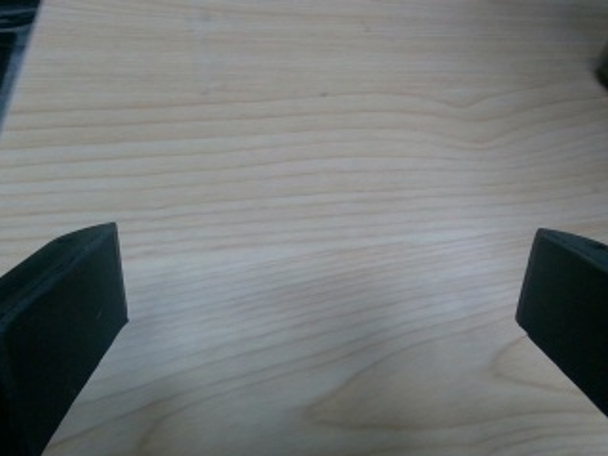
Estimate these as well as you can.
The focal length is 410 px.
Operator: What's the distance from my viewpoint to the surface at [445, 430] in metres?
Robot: Depth: 0.116 meters.
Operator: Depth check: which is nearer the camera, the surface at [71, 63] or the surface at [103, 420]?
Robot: That's the surface at [103, 420].
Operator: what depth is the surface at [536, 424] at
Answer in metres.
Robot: 0.119 meters, roughly.
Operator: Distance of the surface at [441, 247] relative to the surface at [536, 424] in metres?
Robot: Best guess: 0.061 meters.
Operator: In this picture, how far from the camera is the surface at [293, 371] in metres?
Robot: Maybe 0.120 meters.
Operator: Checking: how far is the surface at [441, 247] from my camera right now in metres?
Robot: It's roughly 0.152 meters from the lens.
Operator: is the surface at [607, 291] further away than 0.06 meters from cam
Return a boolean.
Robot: True
